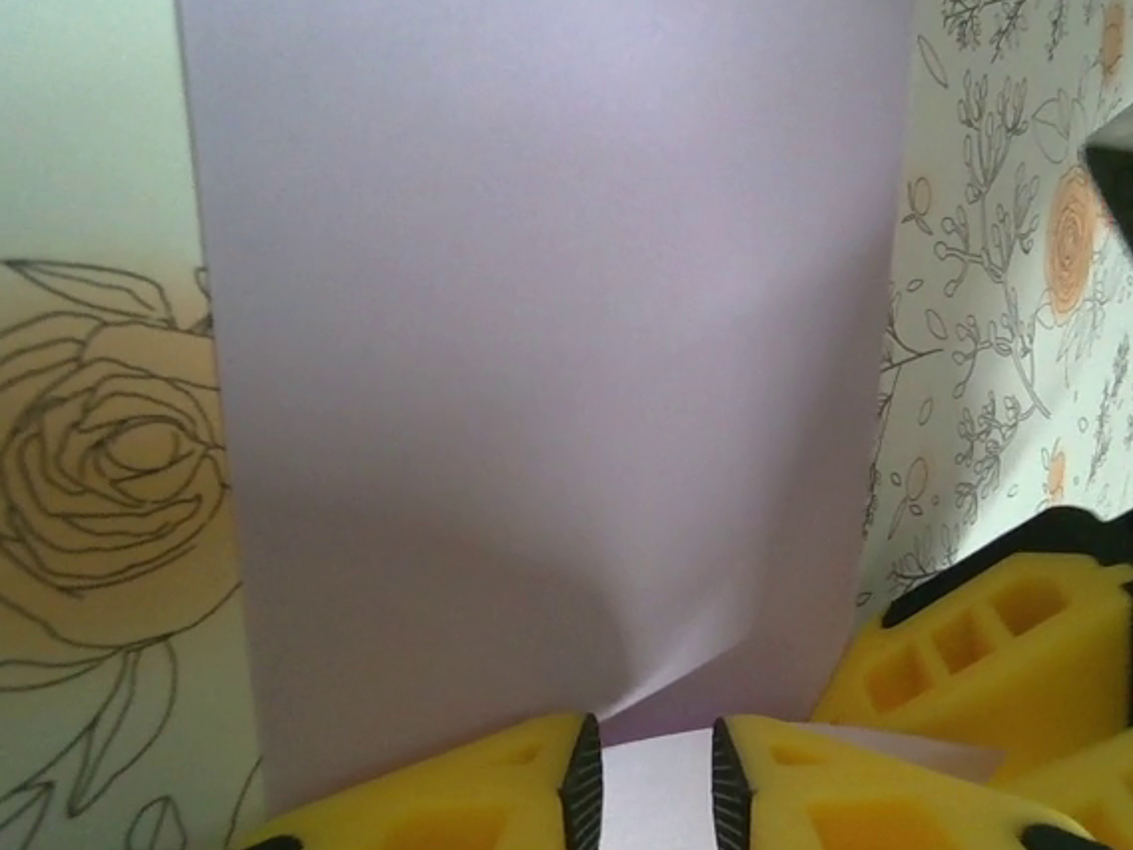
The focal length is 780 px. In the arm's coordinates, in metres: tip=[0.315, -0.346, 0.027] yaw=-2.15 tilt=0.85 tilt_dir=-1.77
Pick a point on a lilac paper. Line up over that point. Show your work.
Lilac paper: at (547, 244)
Spot straight below the gripper: (605, 722)
Error right in the picture: about -0.009 m
Error up in the picture: about 0.059 m
Picture right, in the arm's axes = (cos(yaw), sin(yaw)) = (cos(-2.15), sin(-2.15)) = (-0.547, -0.837)
Picture up, in the arm's axes = (-sin(yaw), cos(yaw)) = (0.837, -0.547)
Move = error right * picture right + error up * picture up = -0.009 * (-0.547, -0.837) + 0.059 * (0.837, -0.547) = (0.054, -0.025) m
Goal = tip + move = (0.315, -0.346) + (0.054, -0.025) = (0.369, -0.371) m
Distance to move = sqrt(0.054^2 + (-0.025)^2) = 0.060 m
Lined up before moving (within 0.02 m)? 0.060 >= 0.02, so no
